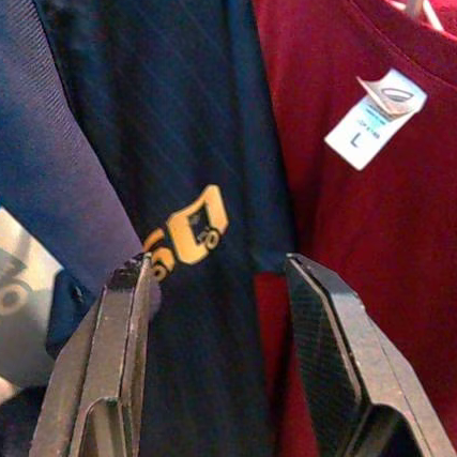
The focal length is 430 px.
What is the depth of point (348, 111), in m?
0.262
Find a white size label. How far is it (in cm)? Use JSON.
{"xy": [374, 115], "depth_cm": 24.9}
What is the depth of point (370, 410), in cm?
6.9
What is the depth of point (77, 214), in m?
0.147
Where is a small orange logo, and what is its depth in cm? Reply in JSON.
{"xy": [189, 234], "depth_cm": 28.1}
